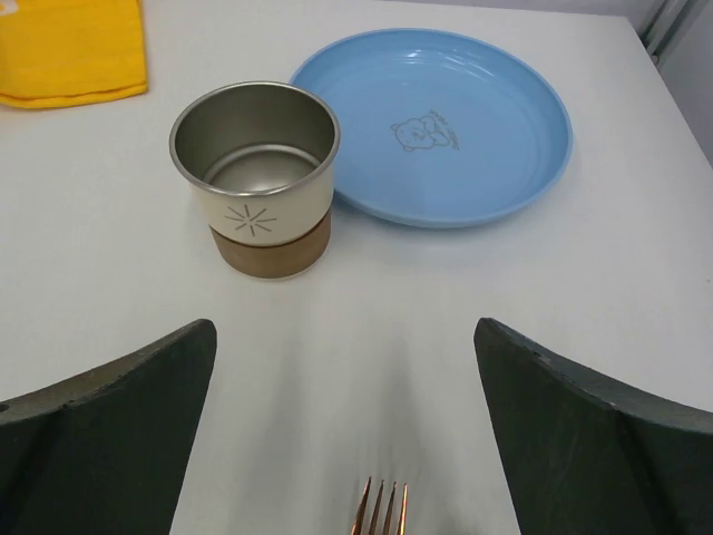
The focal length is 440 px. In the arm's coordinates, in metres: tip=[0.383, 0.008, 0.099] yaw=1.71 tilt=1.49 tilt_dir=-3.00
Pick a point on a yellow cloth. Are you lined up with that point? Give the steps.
Yellow cloth: at (70, 52)
Spot straight below the gripper: (342, 408)
Error right in the image ≈ -0.229 m
Error up in the image ≈ 0.283 m
Image right, in the arm's axes = (cos(yaw), sin(yaw)) = (cos(1.71), sin(1.71)) = (-0.139, 0.990)
Image up, in the arm's axes = (-sin(yaw), cos(yaw)) = (-0.990, -0.139)
Move = error right × image right + error up × image up = -0.229 × (-0.139, 0.990) + 0.283 × (-0.990, -0.139) = (-0.248, -0.266) m
New position = tip + move = (0.383, 0.008) + (-0.248, -0.266) = (0.135, -0.258) m
Length of the move = √((-0.248)² + (-0.266)²) = 0.364 m
Lined up (within 0.02 m)? 0.364 ≥ 0.02, so no
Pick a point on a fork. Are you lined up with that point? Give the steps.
Fork: at (364, 496)
Spot straight below the gripper: (342, 408)
Error right in the image ≈ 0.011 m
Error up in the image ≈ -0.039 m
Image right, in the arm's axes = (cos(yaw), sin(yaw)) = (cos(1.71), sin(1.71)) = (-0.139, 0.990)
Image up, in the arm's axes = (-sin(yaw), cos(yaw)) = (-0.990, -0.139)
Move = error right × image right + error up × image up = 0.011 × (-0.139, 0.990) + (-0.039) × (-0.990, -0.139) = (0.037, 0.016) m
New position = tip + move = (0.383, 0.008) + (0.037, 0.016) = (0.420, 0.024) m
Length of the move = √(0.037² + 0.016²) = 0.040 m
Lined up (within 0.02 m)? 0.040 ≥ 0.02, so no
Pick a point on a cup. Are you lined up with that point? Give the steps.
Cup: at (256, 144)
Spot straight below the gripper: (342, 408)
Error right in the image ≈ -0.050 m
Error up in the image ≈ 0.130 m
Image right, in the arm's axes = (cos(yaw), sin(yaw)) = (cos(1.71), sin(1.71)) = (-0.139, 0.990)
Image up, in the arm's axes = (-sin(yaw), cos(yaw)) = (-0.990, -0.139)
Move = error right × image right + error up × image up = -0.050 × (-0.139, 0.990) + 0.130 × (-0.990, -0.139) = (-0.122, -0.068) m
New position = tip + move = (0.383, 0.008) + (-0.122, -0.068) = (0.261, -0.060) m
Length of the move = √((-0.122)² + (-0.068)²) = 0.140 m
Lined up (within 0.02 m)? 0.140 ≥ 0.02, so no
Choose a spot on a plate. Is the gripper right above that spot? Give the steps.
Plate: at (457, 134)
Spot straight below the gripper: (342, 408)
Error right in the image ≈ 0.081 m
Error up in the image ≈ 0.195 m
Image right, in the arm's axes = (cos(yaw), sin(yaw)) = (cos(1.71), sin(1.71)) = (-0.139, 0.990)
Image up, in the arm's axes = (-sin(yaw), cos(yaw)) = (-0.990, -0.139)
Move = error right × image right + error up × image up = 0.081 × (-0.139, 0.990) + 0.195 × (-0.990, -0.139) = (-0.204, 0.053) m
New position = tip + move = (0.383, 0.008) + (-0.204, 0.053) = (0.179, 0.061) m
Length of the move = √((-0.204)² + 0.053²) = 0.211 m
Lined up (within 0.02 m)? 0.211 ≥ 0.02, so no
